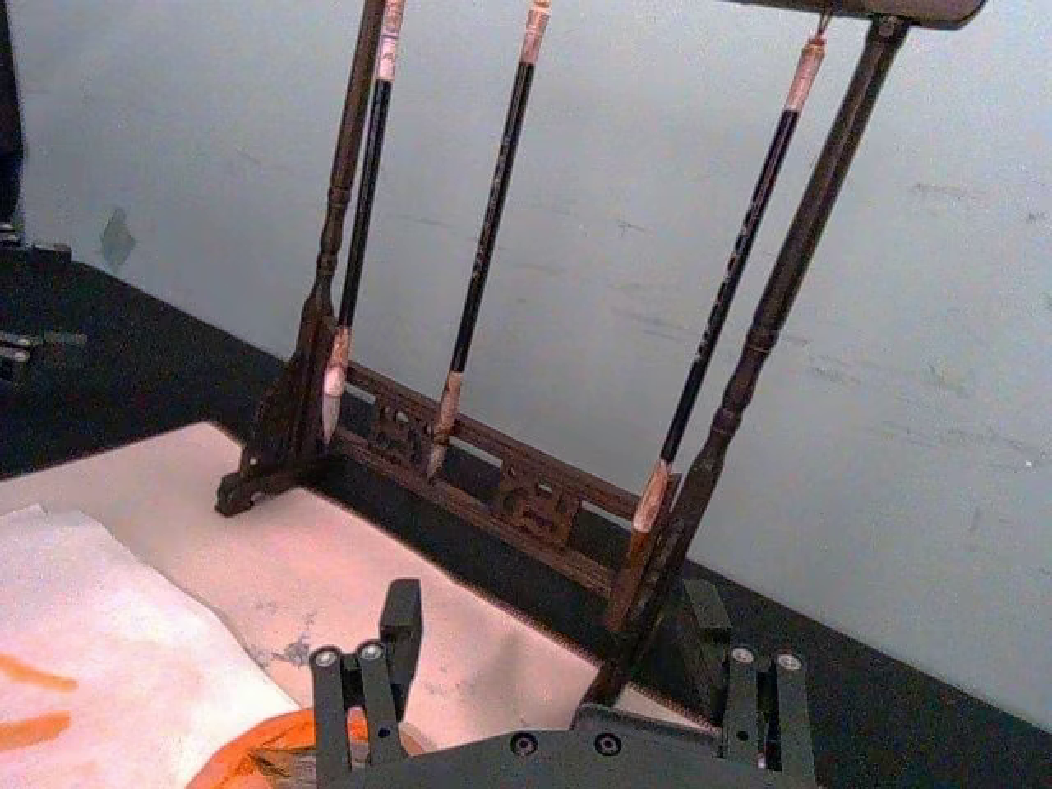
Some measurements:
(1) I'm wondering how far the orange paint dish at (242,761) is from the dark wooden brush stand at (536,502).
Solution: approx. 17.8 cm
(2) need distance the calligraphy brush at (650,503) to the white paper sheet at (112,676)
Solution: approx. 25.1 cm
